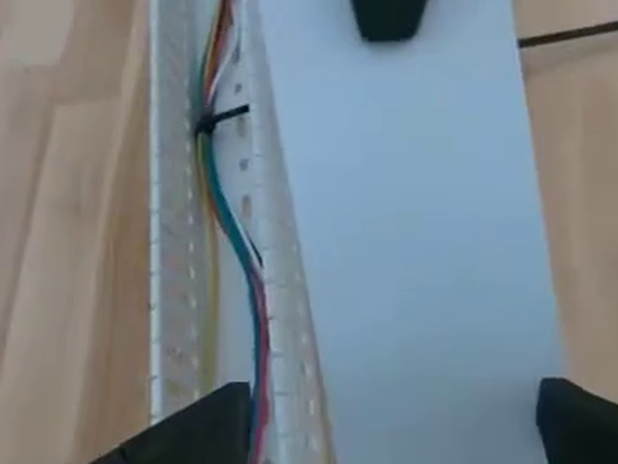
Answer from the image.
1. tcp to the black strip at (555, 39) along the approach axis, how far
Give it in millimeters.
195 millimeters.
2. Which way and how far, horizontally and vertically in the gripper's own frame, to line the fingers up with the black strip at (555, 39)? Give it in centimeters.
9.1 centimeters right / 8.4 centimeters up.
